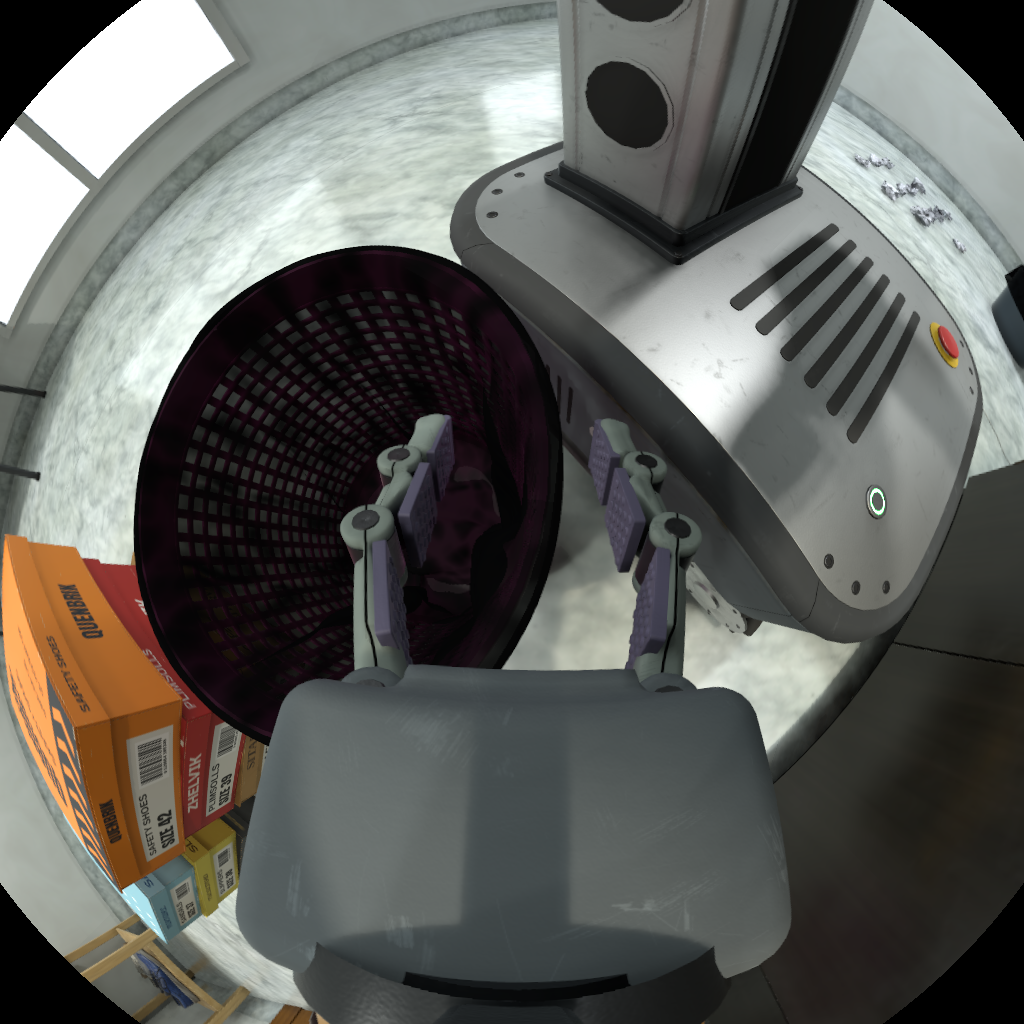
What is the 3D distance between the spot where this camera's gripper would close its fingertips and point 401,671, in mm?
88

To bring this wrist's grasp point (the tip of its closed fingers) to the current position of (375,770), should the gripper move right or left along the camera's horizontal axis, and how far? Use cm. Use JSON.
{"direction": "left", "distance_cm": 2.1}

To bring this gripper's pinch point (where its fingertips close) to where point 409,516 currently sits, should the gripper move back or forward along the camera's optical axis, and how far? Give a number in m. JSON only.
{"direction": "back", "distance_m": 0.039}

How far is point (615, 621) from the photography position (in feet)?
1.33

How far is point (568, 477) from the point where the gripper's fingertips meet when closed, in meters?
0.30

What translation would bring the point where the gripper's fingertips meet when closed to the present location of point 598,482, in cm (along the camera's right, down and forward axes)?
(2.8, 0.7, -0.1)

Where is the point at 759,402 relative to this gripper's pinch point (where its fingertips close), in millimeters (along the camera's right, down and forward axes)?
(135, -43, 37)

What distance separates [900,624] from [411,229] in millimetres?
1032

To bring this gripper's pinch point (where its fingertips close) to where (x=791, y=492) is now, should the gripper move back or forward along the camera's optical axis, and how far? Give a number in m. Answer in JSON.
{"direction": "forward", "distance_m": 0.029}

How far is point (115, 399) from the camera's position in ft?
1.94

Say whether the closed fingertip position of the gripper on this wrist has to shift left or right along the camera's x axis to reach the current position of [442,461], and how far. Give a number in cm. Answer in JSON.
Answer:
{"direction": "left", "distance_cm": 2.9}

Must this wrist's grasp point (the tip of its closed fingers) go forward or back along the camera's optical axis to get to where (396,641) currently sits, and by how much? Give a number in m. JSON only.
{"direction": "back", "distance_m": 0.063}

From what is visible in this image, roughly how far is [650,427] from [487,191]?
0.724ft

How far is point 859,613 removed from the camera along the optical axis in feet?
0.50

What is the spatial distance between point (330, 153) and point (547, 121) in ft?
1.91

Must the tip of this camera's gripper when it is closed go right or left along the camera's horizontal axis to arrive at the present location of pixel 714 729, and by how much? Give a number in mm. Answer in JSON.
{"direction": "right", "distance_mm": 25}

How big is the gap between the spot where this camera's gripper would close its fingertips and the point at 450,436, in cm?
3.1

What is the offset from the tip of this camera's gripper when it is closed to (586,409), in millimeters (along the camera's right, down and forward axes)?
(48, -53, 116)

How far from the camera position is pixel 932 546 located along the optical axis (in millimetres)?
149

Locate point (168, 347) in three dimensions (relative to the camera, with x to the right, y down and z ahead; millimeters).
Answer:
(-804, -385, 574)
